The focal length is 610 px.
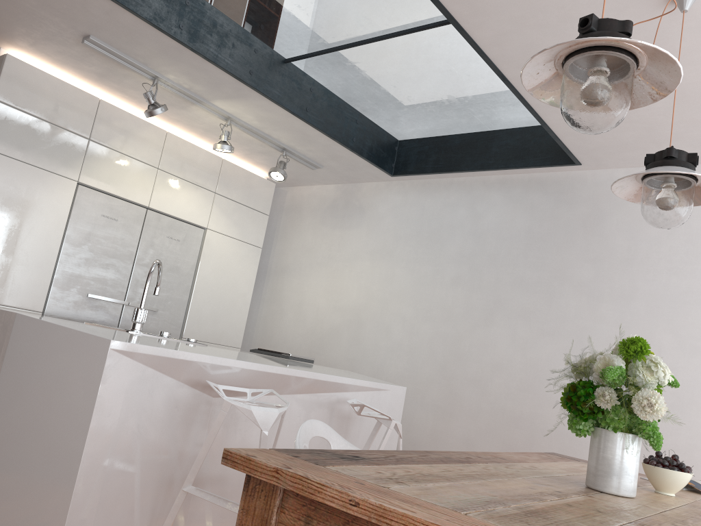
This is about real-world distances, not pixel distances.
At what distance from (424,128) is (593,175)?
1290 millimetres

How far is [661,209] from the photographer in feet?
6.78

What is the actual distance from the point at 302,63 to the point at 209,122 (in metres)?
0.96

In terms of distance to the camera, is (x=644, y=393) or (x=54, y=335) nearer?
(x=644, y=393)

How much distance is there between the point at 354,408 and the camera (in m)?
3.21

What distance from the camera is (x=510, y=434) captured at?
397cm

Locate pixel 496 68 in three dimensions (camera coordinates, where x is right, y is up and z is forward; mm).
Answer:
(723, 963, 3002)

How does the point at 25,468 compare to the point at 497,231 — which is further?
the point at 497,231

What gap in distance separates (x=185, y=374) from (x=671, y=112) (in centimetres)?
273

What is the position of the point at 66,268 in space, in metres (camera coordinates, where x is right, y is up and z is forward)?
(-1.94, -0.04, 4.14)

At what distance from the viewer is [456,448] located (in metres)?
4.17

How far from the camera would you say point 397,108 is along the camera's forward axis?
14.4 feet

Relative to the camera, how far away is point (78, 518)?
228 centimetres

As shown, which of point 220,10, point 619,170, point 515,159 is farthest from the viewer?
point 515,159

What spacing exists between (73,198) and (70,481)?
245 cm

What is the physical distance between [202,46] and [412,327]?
8.08ft

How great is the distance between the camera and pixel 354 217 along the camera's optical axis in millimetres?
5255

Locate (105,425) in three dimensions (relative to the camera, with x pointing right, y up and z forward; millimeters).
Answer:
(-950, -630, 2351)

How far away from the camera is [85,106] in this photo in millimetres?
4189

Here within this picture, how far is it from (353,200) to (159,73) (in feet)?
6.68

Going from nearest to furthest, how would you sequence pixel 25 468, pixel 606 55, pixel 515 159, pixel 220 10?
pixel 606 55, pixel 25 468, pixel 220 10, pixel 515 159

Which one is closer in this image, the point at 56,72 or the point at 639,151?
the point at 639,151

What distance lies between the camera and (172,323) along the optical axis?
15.8ft
